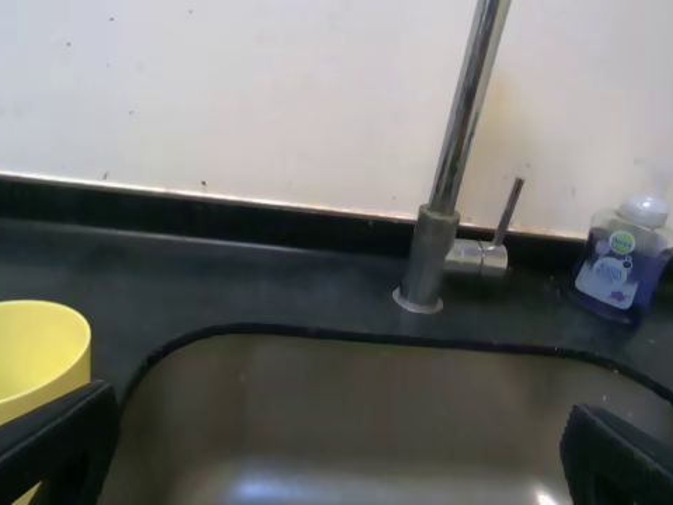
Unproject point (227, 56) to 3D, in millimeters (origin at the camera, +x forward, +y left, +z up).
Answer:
(424, 100, 180)

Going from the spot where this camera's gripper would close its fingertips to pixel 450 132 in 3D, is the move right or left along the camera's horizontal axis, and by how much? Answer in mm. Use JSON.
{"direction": "right", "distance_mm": 89}

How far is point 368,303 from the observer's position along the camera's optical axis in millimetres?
418

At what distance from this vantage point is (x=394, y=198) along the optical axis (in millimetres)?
486

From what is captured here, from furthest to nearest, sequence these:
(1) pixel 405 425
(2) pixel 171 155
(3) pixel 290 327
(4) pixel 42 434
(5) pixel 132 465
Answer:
(2) pixel 171 155 → (1) pixel 405 425 → (3) pixel 290 327 → (5) pixel 132 465 → (4) pixel 42 434

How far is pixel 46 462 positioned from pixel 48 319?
197mm

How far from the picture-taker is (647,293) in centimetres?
43.2

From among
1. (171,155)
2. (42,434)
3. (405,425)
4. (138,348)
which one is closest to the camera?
(42,434)

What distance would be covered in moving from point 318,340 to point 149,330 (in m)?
0.133

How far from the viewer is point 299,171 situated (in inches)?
18.59

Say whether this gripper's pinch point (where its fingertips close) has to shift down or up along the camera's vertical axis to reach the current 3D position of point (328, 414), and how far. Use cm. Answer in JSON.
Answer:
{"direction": "down", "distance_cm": 10.7}

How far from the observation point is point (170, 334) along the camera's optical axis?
1.156 feet

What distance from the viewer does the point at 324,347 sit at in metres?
0.379

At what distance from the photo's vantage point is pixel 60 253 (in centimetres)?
43.8

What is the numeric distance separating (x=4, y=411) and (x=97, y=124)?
0.339 meters

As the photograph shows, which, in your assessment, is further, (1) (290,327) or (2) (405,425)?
(2) (405,425)

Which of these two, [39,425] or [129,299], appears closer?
[39,425]

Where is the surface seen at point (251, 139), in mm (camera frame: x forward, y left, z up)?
(457, 84, 112)

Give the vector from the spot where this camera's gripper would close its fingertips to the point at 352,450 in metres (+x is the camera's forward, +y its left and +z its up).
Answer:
(0.317, -0.014, -0.145)

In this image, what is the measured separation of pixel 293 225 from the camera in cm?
48.1

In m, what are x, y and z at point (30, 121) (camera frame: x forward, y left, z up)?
(0.445, 0.297, 0.127)

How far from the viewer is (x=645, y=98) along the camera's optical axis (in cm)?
45.2

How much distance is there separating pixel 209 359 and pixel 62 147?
0.272m

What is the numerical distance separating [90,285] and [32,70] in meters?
0.210

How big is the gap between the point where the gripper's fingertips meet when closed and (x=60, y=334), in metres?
0.206

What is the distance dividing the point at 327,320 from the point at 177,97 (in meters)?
0.256

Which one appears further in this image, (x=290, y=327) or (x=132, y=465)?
(x=290, y=327)
